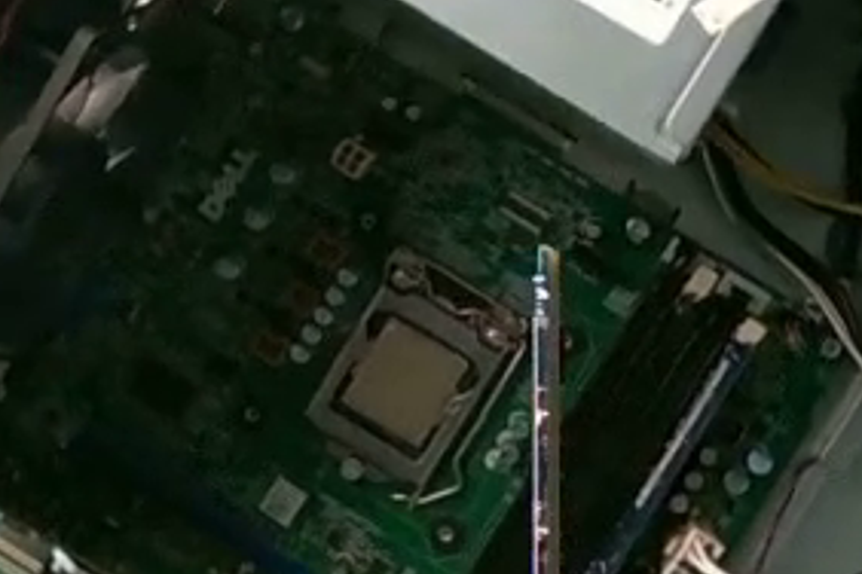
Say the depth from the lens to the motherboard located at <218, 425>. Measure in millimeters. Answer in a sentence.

The distance from the camera to the motherboard located at <218, 425> is 401 millimeters.

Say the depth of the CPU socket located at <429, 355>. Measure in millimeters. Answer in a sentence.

The distance from the camera to the CPU socket located at <429, 355> is 391 millimeters.

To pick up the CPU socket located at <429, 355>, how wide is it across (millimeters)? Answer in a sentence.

The width across the CPU socket located at <429, 355> works out to 48 millimeters.

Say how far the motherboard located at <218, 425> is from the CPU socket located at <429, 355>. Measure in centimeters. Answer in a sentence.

The estimated distance from the CPU socket located at <429, 355> to the motherboard located at <218, 425> is 7.5 centimeters.

